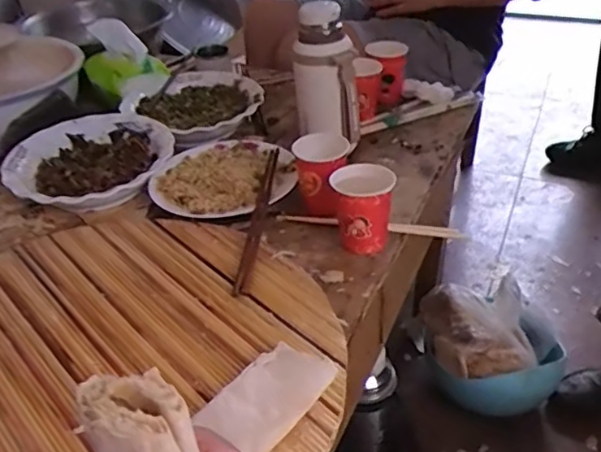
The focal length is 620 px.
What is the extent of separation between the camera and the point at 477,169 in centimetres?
194.5

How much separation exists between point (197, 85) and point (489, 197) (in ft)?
3.371

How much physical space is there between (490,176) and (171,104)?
1.173m

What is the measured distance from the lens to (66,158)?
894 millimetres

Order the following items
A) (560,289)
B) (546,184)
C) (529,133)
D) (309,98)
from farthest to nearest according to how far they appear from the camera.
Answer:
(529,133), (546,184), (560,289), (309,98)

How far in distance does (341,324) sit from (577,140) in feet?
5.252

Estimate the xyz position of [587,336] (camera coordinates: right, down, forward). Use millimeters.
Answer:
(566, 219, 1213)

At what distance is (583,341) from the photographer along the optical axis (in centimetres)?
120.3

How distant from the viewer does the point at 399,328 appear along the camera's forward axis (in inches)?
49.95

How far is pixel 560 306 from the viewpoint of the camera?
1.391m

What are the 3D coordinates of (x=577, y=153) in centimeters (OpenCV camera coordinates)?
(84.6, -22.2, 187.7)

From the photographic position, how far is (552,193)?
1.783 m

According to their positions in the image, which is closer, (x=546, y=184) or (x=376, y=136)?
(x=376, y=136)

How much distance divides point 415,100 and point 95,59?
23.10 inches

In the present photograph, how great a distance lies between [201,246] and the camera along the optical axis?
72.3 centimetres

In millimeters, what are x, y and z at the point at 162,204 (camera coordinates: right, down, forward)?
(-178, -28, 792)

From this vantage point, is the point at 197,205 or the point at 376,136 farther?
the point at 376,136

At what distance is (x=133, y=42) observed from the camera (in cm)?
110.1

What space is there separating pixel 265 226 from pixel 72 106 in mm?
385

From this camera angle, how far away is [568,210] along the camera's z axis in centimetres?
171.1

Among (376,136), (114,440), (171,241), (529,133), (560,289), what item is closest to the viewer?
(114,440)

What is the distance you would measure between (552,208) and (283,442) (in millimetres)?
1423

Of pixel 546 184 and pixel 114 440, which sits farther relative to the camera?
pixel 546 184
